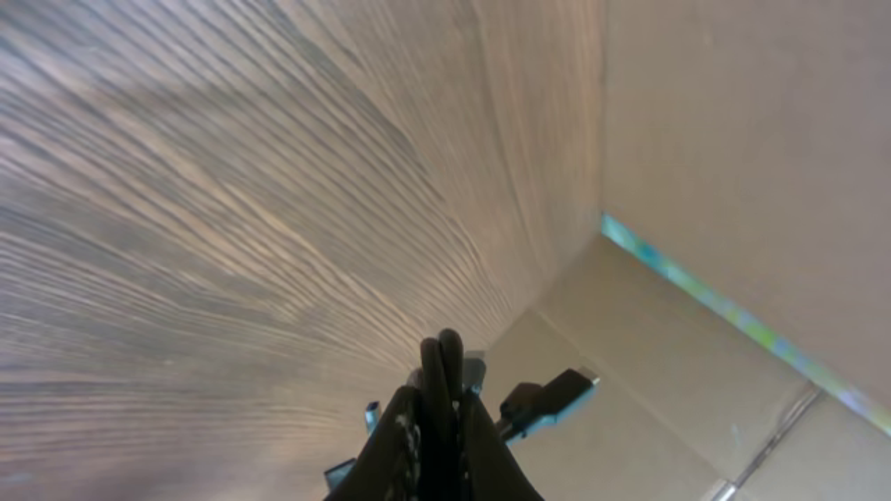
Operator: Using the plain tan board near (716, 387) as the anchor, say whether the pale greenish strip near (861, 404) is right or left of it in the image.
Robot: Right
Operator: In the robot's view, is the plain tan board near (716, 387) wider than 0.1 m?
Robot: Yes
